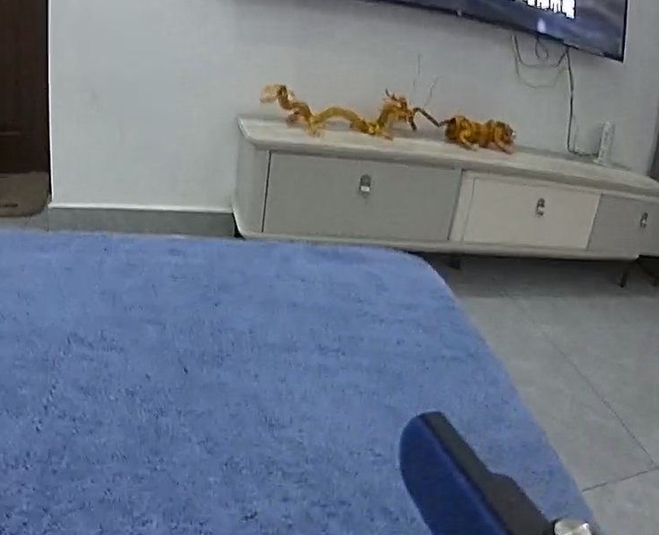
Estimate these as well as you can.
Quick one: depth of the blue rug seen at x=146, y=369 in metres? Number only.

0.36

Depth to the white TV cabinet seen at x=448, y=200, please. (in metres) Number only.

1.61

In three-dimensional space, how far apart are the white TV cabinet seen at x=448, y=200 and the blue rug seen at x=146, y=369 in metres? Number only.

1.37

Depth reading at the point at x=413, y=282 in metres? Number only.

0.55

How far from the camera would you say the point at x=493, y=139 is in metres? Number only.

1.72

From this vantage point, how far off is the point at x=435, y=24 in metres? Number only.

1.63

Tell me the distance from the camera to the point at x=621, y=36. (in metres) Number only.

1.75

